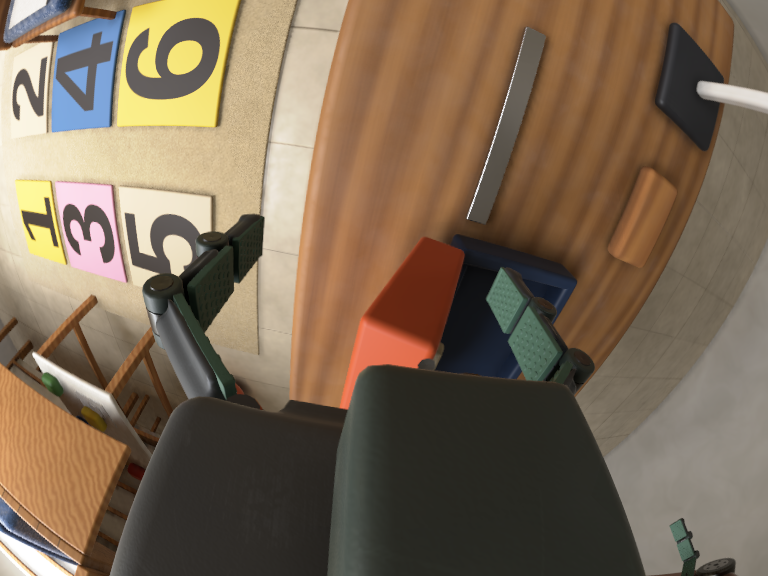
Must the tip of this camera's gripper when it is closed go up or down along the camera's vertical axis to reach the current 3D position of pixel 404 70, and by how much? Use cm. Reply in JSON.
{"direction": "up", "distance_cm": 20.4}

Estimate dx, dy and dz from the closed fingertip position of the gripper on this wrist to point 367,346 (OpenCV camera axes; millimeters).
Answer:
(-10, 52, 15)

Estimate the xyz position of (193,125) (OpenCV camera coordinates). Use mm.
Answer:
(-729, -622, 902)

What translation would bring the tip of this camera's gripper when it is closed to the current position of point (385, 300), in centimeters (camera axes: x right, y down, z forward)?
(0.1, 2.4, 2.7)

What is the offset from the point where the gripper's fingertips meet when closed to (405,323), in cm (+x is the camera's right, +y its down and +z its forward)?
(1.3, 3.7, 1.1)

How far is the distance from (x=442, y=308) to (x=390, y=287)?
39 millimetres

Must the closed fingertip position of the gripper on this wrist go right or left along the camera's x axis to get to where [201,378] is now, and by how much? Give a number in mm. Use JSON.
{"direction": "left", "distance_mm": 49}

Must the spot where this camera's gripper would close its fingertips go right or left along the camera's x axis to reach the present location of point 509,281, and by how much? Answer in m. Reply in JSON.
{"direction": "right", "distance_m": 0.071}

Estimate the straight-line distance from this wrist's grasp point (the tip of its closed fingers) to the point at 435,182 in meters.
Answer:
0.190

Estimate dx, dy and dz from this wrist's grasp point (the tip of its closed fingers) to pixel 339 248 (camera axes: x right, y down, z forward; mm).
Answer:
(-53, -31, 194)

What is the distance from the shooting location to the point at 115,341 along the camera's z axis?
5.144ft

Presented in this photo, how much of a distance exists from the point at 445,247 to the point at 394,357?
0.511 feet

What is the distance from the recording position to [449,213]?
342 mm

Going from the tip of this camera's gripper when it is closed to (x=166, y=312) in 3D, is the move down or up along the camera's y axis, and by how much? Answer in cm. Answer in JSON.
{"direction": "down", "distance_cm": 2.5}

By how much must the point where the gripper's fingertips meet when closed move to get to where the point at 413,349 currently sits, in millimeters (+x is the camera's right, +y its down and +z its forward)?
(17, 52, 4)

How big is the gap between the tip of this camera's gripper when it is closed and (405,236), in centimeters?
19.3

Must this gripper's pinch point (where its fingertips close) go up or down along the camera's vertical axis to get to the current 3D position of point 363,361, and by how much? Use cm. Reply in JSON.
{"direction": "down", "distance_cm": 6.3}

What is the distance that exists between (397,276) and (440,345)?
2.47 inches

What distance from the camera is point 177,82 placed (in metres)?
0.797

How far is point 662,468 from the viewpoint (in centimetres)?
179.7
